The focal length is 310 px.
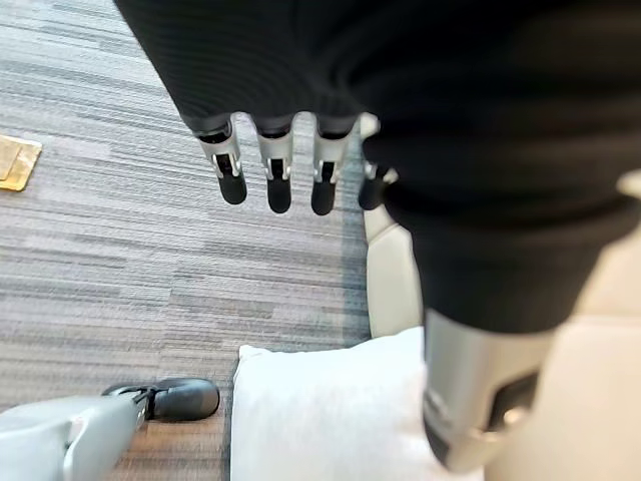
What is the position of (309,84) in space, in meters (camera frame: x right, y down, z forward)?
(-0.004, -0.042, 0.076)

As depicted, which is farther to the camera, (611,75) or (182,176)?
(182,176)

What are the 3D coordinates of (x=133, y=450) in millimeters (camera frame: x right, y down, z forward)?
(-301, 299, 490)

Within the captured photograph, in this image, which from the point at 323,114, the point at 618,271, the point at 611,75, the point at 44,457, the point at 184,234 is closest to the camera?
the point at 611,75

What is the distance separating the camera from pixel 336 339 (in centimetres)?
61.9

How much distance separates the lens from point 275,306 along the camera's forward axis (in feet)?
2.006

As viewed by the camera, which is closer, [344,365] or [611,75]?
[611,75]

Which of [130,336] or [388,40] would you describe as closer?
[388,40]

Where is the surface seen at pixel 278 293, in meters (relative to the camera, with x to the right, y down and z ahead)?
(-0.096, 0.068, 0.621)

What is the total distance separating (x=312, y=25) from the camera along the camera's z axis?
0.055 metres

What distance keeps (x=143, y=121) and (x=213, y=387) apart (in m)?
0.561

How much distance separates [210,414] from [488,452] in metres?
0.537

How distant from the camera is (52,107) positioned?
63.3cm

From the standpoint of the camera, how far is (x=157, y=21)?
0.063 m

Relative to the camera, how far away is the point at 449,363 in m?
0.071

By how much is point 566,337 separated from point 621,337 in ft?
0.156

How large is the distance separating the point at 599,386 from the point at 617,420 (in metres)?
0.029

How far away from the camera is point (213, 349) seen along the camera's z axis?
561mm

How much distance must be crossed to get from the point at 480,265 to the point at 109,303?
63.8cm

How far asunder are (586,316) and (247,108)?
1.122 ft

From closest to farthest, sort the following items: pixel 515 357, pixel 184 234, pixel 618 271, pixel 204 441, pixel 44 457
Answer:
pixel 515 357 < pixel 44 457 < pixel 618 271 < pixel 204 441 < pixel 184 234

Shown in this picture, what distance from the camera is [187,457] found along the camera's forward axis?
50.3cm

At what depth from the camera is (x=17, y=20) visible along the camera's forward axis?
67.7 cm
